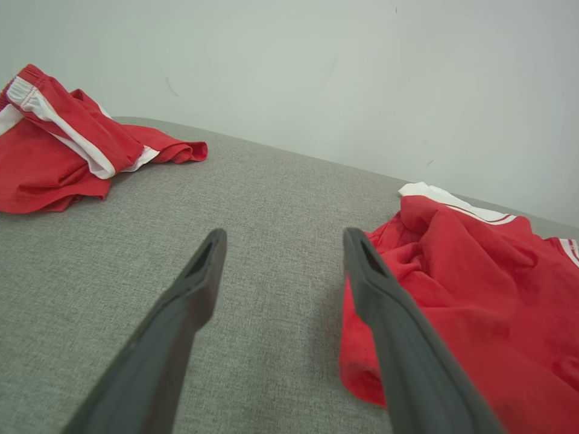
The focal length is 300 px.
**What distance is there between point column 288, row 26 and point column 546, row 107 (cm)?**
About 50.1 cm.

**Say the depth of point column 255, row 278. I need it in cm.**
About 21.1 cm.

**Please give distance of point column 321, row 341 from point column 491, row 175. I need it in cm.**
About 61.1 cm.

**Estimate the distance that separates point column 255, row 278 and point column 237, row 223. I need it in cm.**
About 6.0 cm.

